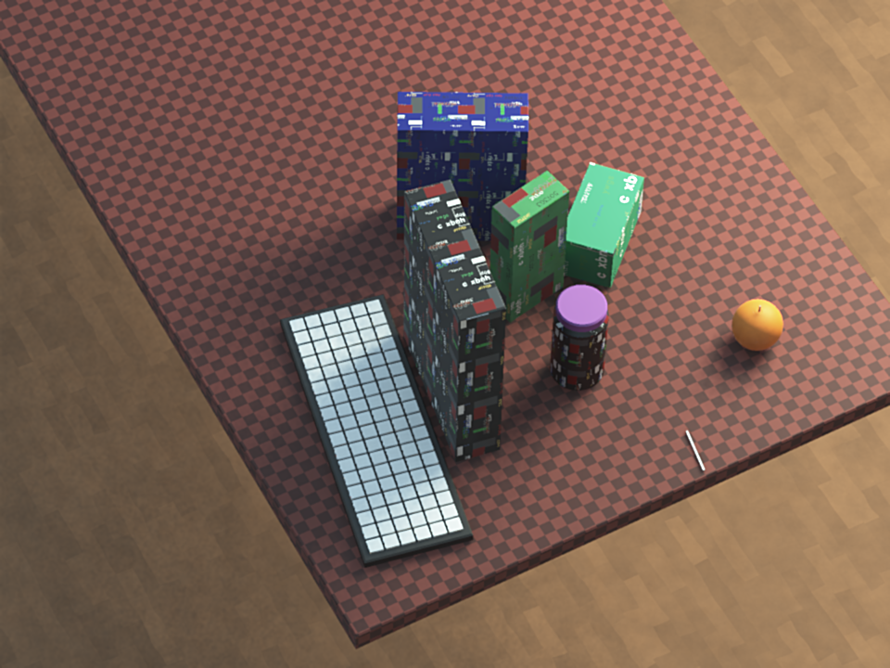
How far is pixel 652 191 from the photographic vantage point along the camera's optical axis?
4290mm

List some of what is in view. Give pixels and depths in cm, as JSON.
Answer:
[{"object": "keyboard", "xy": [375, 430], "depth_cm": 405.8}, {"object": "box", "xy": [463, 149], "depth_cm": 409.6}]

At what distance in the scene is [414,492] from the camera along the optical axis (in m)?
4.009

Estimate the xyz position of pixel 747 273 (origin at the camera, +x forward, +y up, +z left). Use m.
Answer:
(4.218, 0.074, -0.368)

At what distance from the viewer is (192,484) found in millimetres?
4948

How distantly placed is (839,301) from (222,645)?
3.590 feet

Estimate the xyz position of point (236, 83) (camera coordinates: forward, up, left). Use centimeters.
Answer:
(438.2, 31.7, 26.3)

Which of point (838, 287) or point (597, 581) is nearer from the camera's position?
point (838, 287)

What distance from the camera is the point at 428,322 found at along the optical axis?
13.090ft

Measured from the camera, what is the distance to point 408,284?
4047 mm

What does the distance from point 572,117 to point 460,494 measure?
0.582m

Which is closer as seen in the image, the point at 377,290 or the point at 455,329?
the point at 455,329

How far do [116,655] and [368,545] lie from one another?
91.8 cm

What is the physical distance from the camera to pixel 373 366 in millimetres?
4111

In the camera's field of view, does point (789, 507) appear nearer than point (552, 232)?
No

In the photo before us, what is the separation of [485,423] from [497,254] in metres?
0.216

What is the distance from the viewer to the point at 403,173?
4133mm

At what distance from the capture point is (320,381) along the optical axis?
4097 mm
